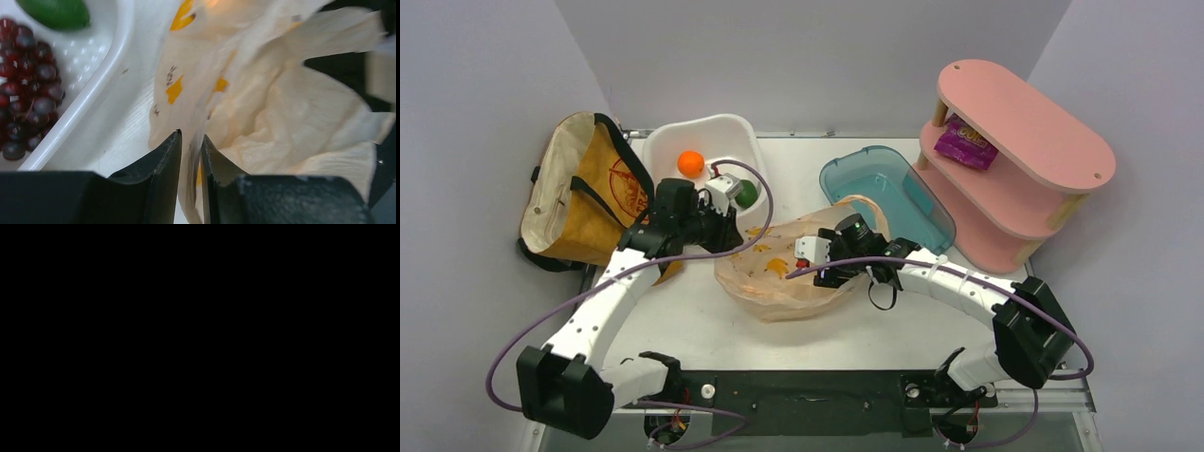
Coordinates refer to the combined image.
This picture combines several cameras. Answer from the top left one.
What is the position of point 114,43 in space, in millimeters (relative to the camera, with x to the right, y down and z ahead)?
(-70, -61, 171)

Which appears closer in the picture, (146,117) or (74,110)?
(74,110)

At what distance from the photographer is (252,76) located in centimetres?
32.6

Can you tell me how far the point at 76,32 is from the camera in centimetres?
29.0

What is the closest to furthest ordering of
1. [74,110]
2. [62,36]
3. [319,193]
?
1. [319,193]
2. [74,110]
3. [62,36]

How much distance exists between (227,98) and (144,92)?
129 mm

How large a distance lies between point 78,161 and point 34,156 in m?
0.145

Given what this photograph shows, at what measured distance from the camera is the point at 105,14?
303mm

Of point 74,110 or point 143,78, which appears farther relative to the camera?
point 143,78

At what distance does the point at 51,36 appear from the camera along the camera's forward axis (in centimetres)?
28.3

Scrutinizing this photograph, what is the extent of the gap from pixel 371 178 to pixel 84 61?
557 millimetres

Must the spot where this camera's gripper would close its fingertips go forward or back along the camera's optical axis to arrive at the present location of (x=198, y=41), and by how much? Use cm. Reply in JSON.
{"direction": "forward", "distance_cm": 11.2}

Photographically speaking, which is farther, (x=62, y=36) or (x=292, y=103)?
(x=292, y=103)

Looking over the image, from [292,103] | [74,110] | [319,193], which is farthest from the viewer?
[292,103]

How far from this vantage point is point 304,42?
320 mm

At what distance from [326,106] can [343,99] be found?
28 mm

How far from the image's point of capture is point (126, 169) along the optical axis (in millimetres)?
82

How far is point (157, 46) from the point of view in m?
0.318

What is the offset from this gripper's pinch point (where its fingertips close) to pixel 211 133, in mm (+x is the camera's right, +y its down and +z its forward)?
(27, 12, 159)

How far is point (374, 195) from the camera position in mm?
394

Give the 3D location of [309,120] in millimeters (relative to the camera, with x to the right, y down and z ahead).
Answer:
(183, 9, 327)

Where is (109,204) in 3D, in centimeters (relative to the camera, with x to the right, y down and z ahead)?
(-1.7, 1.7, 3.8)

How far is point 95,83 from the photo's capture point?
169 millimetres

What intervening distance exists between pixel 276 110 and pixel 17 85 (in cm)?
35.4

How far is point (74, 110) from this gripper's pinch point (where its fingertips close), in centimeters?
10.1

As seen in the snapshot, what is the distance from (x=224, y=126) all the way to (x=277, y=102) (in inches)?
3.93

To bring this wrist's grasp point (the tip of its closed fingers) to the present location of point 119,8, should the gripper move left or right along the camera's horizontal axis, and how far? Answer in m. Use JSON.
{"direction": "left", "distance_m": 0.060}
